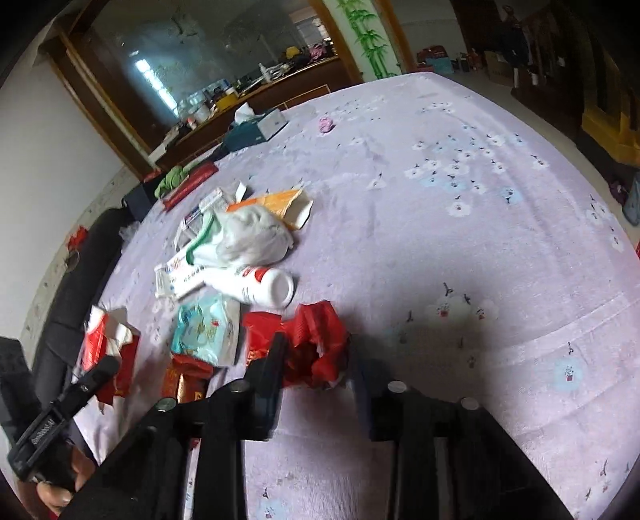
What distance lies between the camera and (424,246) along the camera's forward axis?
16.1cm

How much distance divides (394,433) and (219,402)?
0.057 m

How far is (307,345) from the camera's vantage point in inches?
4.15

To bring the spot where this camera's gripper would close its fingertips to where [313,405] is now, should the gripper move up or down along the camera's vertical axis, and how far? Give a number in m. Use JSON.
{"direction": "down", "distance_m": 0.040}

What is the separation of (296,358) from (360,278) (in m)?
0.084

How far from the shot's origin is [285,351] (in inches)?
4.04

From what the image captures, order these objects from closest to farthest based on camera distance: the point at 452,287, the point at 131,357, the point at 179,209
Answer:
the point at 452,287, the point at 131,357, the point at 179,209

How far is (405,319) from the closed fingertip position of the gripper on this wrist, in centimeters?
5.4

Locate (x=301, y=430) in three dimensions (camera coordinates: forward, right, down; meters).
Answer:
(0.123, -0.008, 0.091)

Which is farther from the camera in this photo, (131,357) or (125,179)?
(125,179)

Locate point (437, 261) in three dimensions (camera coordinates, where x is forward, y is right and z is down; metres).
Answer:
(0.149, 0.081, -0.010)

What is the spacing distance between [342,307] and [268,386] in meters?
0.091

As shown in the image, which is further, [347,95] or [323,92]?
[323,92]

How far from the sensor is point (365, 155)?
0.878 feet

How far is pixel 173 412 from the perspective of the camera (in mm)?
61

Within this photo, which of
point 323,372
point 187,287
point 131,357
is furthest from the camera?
point 187,287

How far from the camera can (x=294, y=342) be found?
10.7 centimetres

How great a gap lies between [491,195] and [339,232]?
0.137m

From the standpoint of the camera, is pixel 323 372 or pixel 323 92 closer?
pixel 323 372

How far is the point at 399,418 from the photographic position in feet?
0.212

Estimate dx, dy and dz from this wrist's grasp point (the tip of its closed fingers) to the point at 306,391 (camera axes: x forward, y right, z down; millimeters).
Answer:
(9, -7, 34)

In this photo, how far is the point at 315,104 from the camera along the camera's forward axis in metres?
0.534

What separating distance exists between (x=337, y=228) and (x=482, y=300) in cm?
13.2

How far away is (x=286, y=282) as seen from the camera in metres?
0.180

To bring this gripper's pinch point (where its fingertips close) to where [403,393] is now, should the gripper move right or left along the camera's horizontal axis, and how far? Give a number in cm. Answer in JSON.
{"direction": "right", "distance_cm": 2.9}

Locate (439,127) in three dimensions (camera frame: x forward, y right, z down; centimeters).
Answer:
(24.6, 16.0, -19.1)

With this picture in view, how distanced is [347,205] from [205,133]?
3.918 ft
